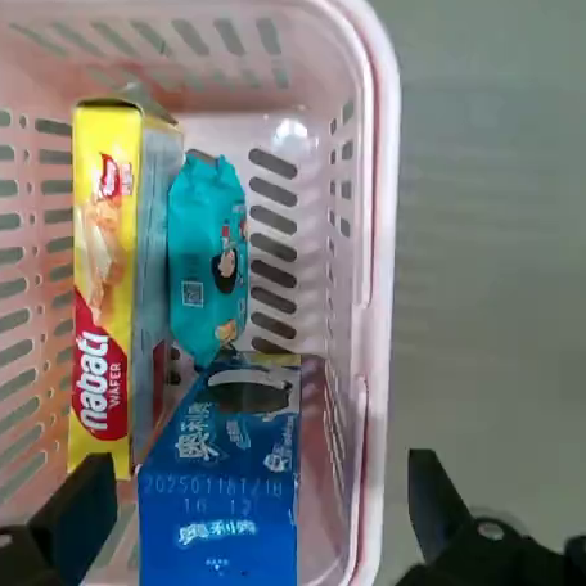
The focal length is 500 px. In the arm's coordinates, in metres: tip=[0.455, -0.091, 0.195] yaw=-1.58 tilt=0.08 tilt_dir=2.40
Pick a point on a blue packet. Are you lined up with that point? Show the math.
Blue packet: pixel (221, 483)
Going straight down, the gripper lands at: (296, 312)
Offset right in the picture ≈ -0.018 m
Offset up in the picture ≈ -0.021 m
Picture right, in the arm's axes = (cos(yaw), sin(yaw)) = (cos(-1.58), sin(-1.58)) = (-0.009, -1.000)
Picture up, in the arm's axes = (-sin(yaw), cos(yaw)) = (1.000, -0.009)
Move = offset right × picture right + offset up × picture up = -0.018 × (-0.009, -1.000) + (-0.021) × (1.000, -0.009) = (-0.021, 0.018) m
Target = tip + move = (0.455, -0.091) + (-0.021, 0.018) = (0.434, -0.073) m
Distance to move = √((-0.021)² + 0.018²) = 0.028 m
Lined up (within 0.02 m)? 0.028 ≥ 0.02, so no
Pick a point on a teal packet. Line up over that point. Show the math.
Teal packet: pixel (208, 271)
Going straight down, the gripper lands at: (296, 312)
Offset right in the picture ≈ -0.048 m
Offset up in the picture ≈ 0.036 m
Picture right, in the arm's axes = (cos(yaw), sin(yaw)) = (cos(-1.58), sin(-1.58)) = (-0.009, -1.000)
Picture up, in the arm's axes = (-sin(yaw), cos(yaw)) = (1.000, -0.009)
Move = offset right × picture right + offset up × picture up = -0.048 × (-0.009, -1.000) + 0.036 × (1.000, -0.009) = (0.036, 0.048) m
Target = tip + move = (0.455, -0.091) + (0.036, 0.048) = (0.491, -0.043) m
Distance to move = √(0.036² + 0.048²) = 0.060 m
Lined up before moving (within 0.02 m)? 0.060 ≥ 0.02, so no
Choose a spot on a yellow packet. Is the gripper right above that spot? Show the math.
Yellow packet: pixel (106, 316)
Going straight down, the gripper lands at: (296, 312)
Offset right in the picture ≈ -0.090 m
Offset up in the picture ≈ 0.020 m
Picture right, in the arm's axes = (cos(yaw), sin(yaw)) = (cos(-1.58), sin(-1.58)) = (-0.009, -1.000)
Picture up, in the arm's axes = (-sin(yaw), cos(yaw)) = (1.000, -0.009)
Move = offset right × picture right + offset up × picture up = -0.090 × (-0.009, -1.000) + 0.020 × (1.000, -0.009) = (0.021, 0.090) m
Target = tip + move = (0.455, -0.091) + (0.021, 0.090) = (0.476, -0.001) m
Distance to move = √(0.021² + 0.090²) = 0.092 m
Lined up (within 0.02 m)? 0.092 ≥ 0.02, so no
